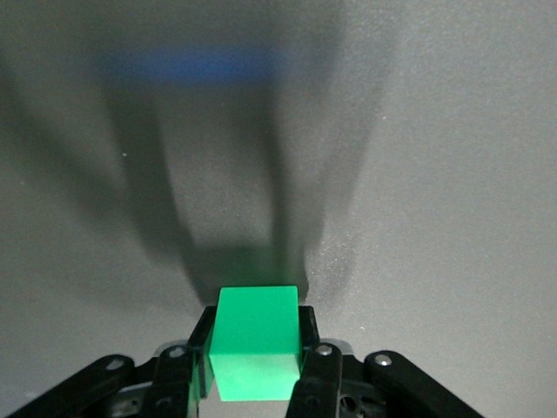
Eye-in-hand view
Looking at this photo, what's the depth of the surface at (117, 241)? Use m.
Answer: About 0.134 m.
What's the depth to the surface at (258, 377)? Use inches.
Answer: The surface at (258, 377) sits about 5.2 in away.
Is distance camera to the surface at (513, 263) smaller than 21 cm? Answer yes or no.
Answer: Yes.
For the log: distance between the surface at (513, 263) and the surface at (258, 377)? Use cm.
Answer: Around 12.1 cm, point to point.
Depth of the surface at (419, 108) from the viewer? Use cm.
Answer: 10.7 cm from the camera.
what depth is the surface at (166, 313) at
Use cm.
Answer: The depth is 16.0 cm.
